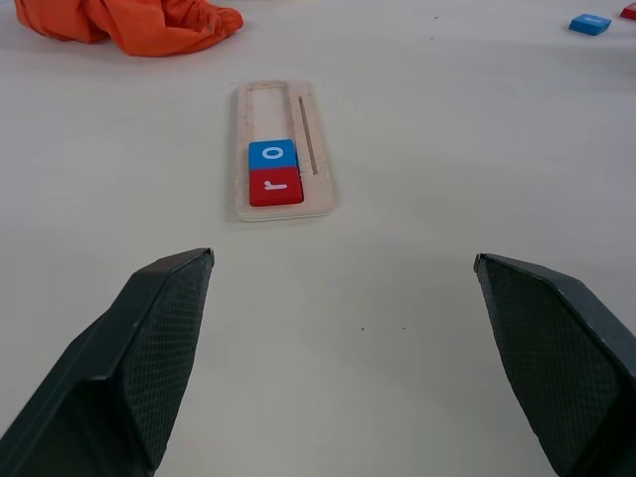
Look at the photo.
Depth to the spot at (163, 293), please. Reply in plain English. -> From where the picture was taken, the spot at (163, 293) is about 0.070 m away.
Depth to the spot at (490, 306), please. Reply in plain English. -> From where the picture was taken, the spot at (490, 306) is about 0.097 m away.
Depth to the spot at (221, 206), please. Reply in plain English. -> From where the picture was taken, the spot at (221, 206) is about 0.264 m away.
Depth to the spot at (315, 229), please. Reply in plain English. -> From where the picture was taken, the spot at (315, 229) is about 0.244 m away.
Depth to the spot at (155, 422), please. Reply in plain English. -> From where the picture was taken, the spot at (155, 422) is about 0.068 m away.
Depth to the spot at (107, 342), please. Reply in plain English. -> From where the picture was taken, the spot at (107, 342) is about 0.060 m away.
